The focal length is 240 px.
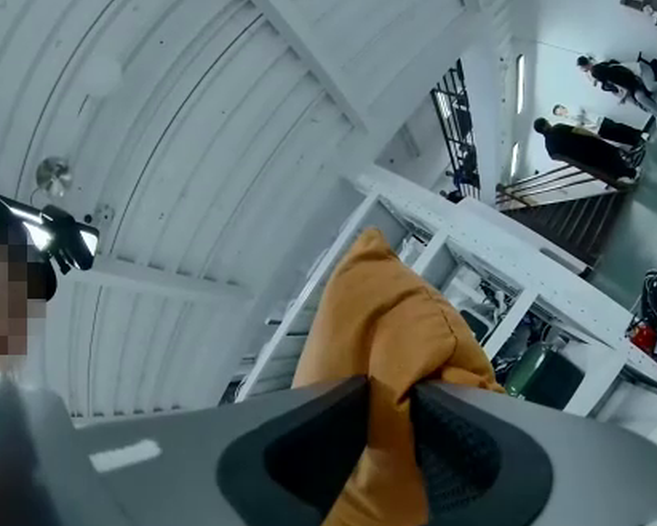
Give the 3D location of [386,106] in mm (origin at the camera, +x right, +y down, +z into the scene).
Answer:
(467, -1449, 1941)

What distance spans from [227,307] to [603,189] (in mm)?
5429

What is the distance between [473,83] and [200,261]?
420.0cm

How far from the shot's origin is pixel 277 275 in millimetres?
2240

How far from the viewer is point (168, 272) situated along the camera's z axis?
6.005 feet

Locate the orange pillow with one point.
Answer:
(382, 386)

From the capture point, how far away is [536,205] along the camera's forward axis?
379.3cm

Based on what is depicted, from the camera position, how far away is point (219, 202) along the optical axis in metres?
1.81

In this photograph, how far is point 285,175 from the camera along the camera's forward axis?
1997mm

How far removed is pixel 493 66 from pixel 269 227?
3912 millimetres

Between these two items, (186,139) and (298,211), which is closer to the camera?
(186,139)

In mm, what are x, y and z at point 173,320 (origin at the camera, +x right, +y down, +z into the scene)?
(-1424, 510, 2096)

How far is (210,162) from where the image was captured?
5.251ft

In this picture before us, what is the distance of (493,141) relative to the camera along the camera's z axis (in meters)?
3.51

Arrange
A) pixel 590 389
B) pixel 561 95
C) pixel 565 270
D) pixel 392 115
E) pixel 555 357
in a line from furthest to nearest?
pixel 561 95 > pixel 392 115 > pixel 565 270 > pixel 555 357 > pixel 590 389

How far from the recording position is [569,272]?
0.85 m

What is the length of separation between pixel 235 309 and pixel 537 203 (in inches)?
225.40

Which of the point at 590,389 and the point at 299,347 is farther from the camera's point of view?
the point at 299,347
